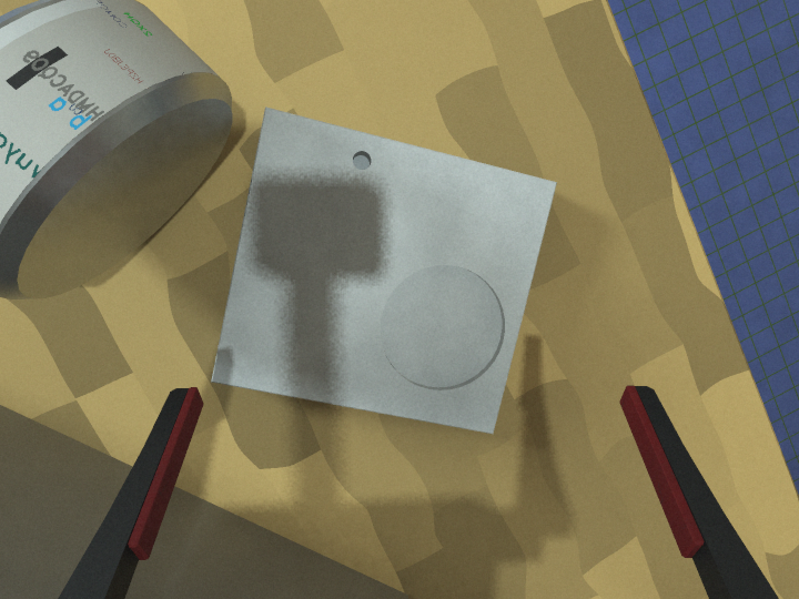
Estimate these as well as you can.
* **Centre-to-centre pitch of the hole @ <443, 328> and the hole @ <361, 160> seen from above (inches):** 2.7
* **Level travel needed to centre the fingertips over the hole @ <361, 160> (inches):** 2.6
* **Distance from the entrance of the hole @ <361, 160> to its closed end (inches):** 0.4
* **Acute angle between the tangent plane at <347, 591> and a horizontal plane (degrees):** 90
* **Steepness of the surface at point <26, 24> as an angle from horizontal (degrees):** 27
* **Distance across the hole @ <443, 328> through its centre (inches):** 1.9
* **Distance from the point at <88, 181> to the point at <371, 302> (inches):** 3.9
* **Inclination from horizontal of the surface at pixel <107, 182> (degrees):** 90
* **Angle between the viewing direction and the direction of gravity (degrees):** 9
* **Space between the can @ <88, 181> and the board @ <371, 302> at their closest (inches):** 0.4
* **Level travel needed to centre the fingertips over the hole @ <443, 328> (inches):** 0.8
